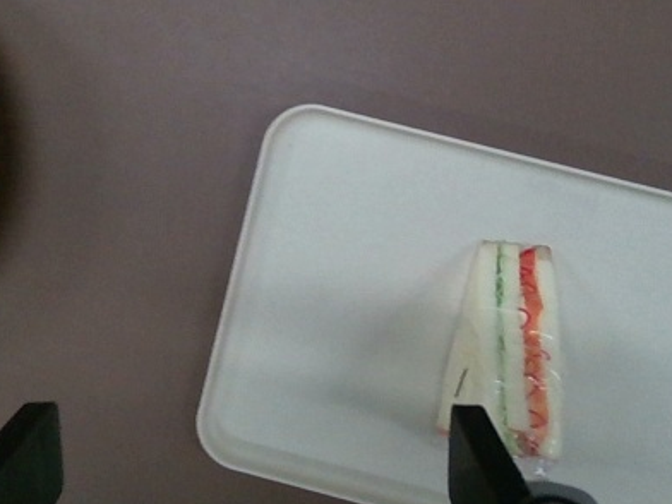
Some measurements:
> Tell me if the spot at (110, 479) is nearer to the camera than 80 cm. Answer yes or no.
Yes
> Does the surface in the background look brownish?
Yes, the surface in the background looks brownish.
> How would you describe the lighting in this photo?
The lighting is rather dim, with soft shadows.
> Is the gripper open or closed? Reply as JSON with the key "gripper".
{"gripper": "open"}
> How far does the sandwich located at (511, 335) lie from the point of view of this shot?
Approx. 43.4 cm
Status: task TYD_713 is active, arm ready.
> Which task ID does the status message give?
The status message gives the task ID TYD_713.
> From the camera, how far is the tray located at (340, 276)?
Approx. 46.6 cm
